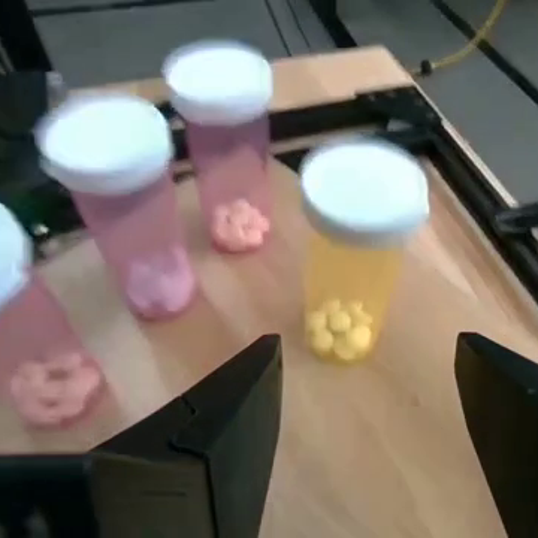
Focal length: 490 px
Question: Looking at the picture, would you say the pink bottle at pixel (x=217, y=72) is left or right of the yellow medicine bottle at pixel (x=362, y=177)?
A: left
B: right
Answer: A

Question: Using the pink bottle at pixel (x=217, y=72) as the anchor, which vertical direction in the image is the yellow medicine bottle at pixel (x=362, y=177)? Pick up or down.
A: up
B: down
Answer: B

